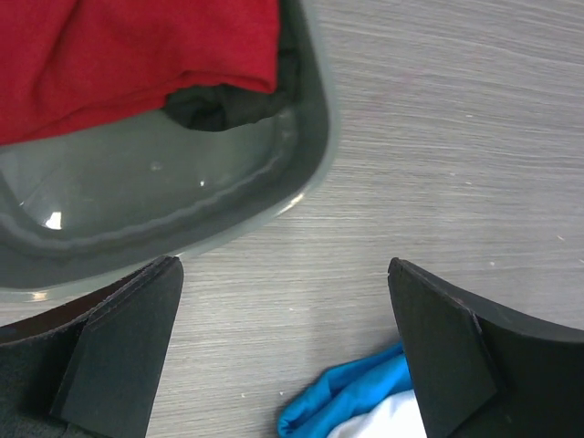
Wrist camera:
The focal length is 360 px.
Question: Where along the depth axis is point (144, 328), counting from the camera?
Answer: 11.0 cm

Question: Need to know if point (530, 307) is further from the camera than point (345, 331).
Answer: yep

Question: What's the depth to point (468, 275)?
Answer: 36.2 cm

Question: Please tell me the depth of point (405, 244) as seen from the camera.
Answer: 33.6 cm

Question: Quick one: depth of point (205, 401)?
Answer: 30.0 cm

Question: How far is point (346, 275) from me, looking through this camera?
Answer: 32.3 cm

